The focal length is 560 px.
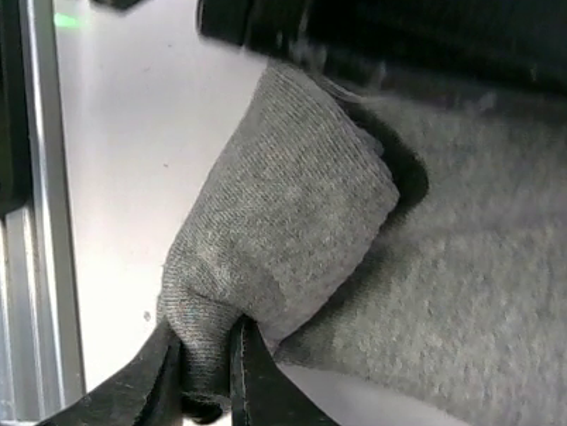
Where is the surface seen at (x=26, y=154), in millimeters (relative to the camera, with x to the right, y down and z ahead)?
(-119, -27, 249)

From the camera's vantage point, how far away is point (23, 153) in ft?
0.813

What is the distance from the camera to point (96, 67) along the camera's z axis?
225 millimetres

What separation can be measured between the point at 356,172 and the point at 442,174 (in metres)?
0.021

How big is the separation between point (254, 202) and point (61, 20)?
0.558 ft

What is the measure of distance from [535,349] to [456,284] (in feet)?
0.069

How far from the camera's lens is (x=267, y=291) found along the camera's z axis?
0.413 ft

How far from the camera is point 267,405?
8.3 cm

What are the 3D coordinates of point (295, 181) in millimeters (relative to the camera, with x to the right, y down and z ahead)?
(2, -7, 126)

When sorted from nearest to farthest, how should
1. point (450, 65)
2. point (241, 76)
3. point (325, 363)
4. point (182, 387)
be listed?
point (450, 65) < point (182, 387) < point (325, 363) < point (241, 76)

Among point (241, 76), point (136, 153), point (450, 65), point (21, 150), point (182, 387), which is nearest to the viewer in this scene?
point (450, 65)

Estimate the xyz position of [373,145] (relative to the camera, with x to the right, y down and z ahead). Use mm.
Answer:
(20, -15, 129)

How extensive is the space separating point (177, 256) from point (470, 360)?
0.071m

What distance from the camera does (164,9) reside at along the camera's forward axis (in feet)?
0.654

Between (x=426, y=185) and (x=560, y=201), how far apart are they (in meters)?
0.028

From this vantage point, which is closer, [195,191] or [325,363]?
[325,363]

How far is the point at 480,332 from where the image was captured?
12.7cm

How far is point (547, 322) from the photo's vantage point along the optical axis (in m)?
0.120

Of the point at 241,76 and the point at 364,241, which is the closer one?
the point at 364,241

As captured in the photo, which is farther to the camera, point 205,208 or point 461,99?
point 205,208

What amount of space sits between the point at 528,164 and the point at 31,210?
0.213m

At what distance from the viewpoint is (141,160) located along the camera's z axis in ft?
0.670

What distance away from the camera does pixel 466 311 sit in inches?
5.07
